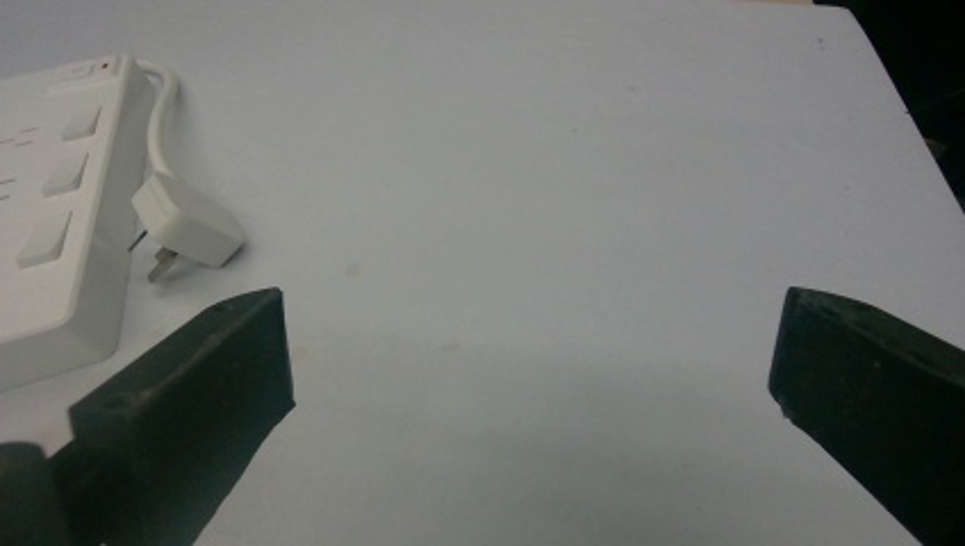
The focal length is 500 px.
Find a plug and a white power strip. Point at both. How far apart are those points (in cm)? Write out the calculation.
Plug: at (196, 233), depth: about 19.7 cm
White power strip: at (76, 108), depth: about 26.4 cm
Difference in the image plane: about 12.7 cm
Depth difference = 26.4 - 19.7 = 6.7 cm
Distance = sqrt(difference in the image plane^2 + depth difference^2) = sqrt(12.7^2 + 6.7^2) = 14.4 cm
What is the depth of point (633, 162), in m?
0.246
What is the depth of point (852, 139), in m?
0.250
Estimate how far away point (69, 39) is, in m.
0.376
